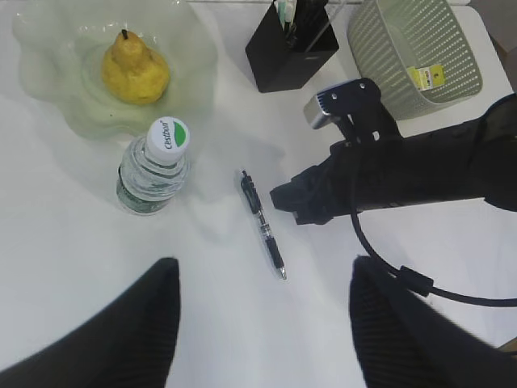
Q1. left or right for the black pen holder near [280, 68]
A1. right

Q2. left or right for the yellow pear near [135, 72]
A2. left

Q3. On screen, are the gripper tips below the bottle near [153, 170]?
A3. yes

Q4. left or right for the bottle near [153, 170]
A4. left

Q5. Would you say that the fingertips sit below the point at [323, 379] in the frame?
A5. no

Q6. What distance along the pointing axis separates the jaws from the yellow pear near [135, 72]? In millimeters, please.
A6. 350

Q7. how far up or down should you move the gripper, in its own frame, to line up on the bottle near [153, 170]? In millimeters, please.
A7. down by 39

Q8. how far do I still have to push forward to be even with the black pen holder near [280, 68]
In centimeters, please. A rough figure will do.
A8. 43

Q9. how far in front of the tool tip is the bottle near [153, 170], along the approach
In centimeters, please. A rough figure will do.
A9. 21

